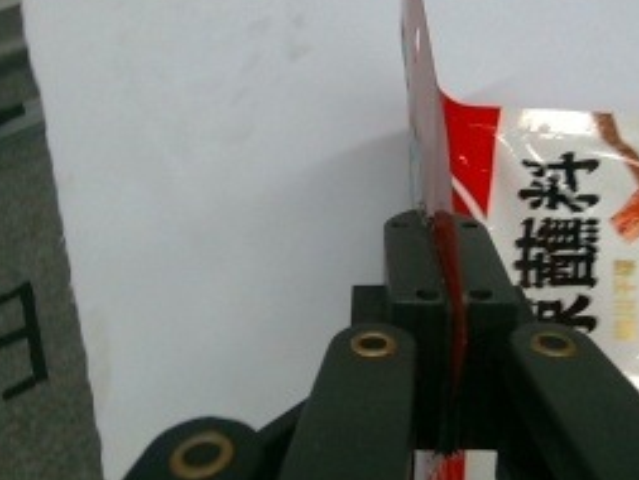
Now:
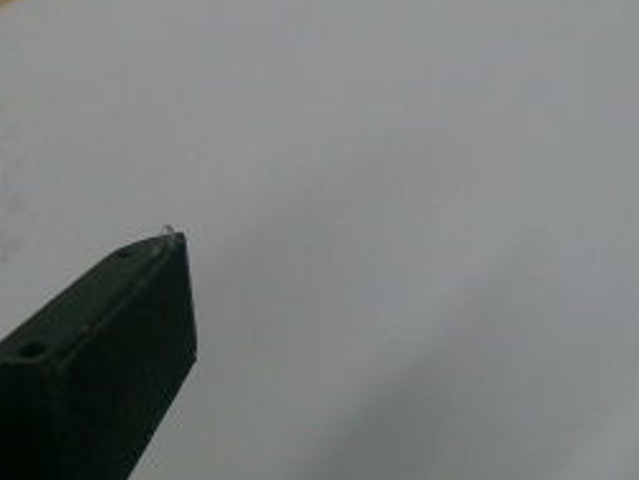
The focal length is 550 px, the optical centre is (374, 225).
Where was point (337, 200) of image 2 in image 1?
[562, 54]
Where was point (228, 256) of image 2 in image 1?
[473, 81]
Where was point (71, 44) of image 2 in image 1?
out of view
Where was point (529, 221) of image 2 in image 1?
out of view
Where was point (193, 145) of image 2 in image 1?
out of view
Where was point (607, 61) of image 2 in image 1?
out of view
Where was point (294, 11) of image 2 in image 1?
out of view
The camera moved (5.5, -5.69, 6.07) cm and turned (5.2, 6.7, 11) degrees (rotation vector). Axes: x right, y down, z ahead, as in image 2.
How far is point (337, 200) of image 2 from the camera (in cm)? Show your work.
Match in image 1: (562, 54)
Lens distortion: small
Corrected for the turn = (562, 54) rotated by (-5.2, -6.7, -11) degrees = (460, 86)
Disparity in x = 460 − 337 = 123 px
Pixels from centre = 460 − 374 = 86 px
Depth = (focal length × move right − pixels from centre × move ahead) / disparity = (550 × 5.5 − 86 × 6.07) / 123 = (3025 − 522.02) / 123 = 2502.98 / 123 = 20.3 cm
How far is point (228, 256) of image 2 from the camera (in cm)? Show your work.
Match in image 1: (473, 81)
Lens distortion: small
Corrected for the turn = (473, 81) rotated by (-5.2, -6.7, -11) degrees = (383, 125)
Disparity in x = 383 − 228 = 155 px
Pixels from centre = 383 − 374 = 9 px
Depth = (focal length × move right − pixels from centre × move ahead) / disparity = (550 × 5.5 − 9 × 6.07) / 155 = (3025 − 54.63) / 155 = 2970.37 / 155 = 19.2 cm
